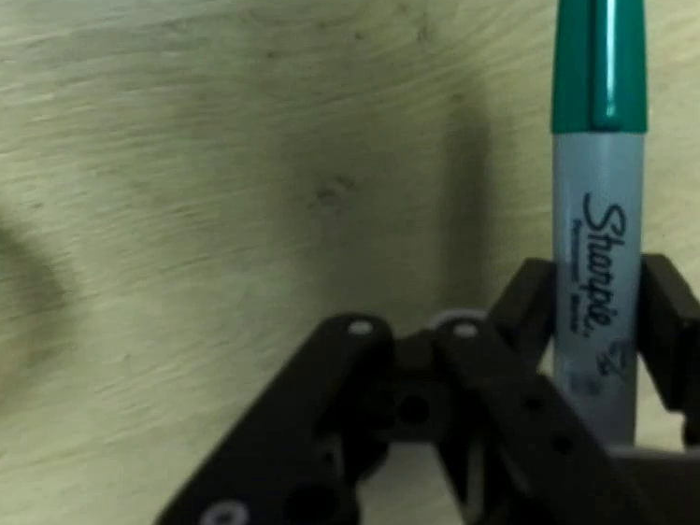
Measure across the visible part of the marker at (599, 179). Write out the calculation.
True span ≈ 1.9 cm
Endpoints: (553, 179), (642, 179)
Span in the image = 642 - 553 = 89 px
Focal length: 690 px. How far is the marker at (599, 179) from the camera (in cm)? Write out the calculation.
Depth = focal length · true span / span in the image = 690 · 1.9 / 89 = 14.7 cm
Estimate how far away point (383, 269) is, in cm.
32.0
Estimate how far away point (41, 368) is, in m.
0.29
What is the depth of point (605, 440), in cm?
9.0
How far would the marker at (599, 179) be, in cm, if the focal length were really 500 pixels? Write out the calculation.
Depth = focal length · true span / span in the image = 500 · 1.9 / 89 = 10.7 cm
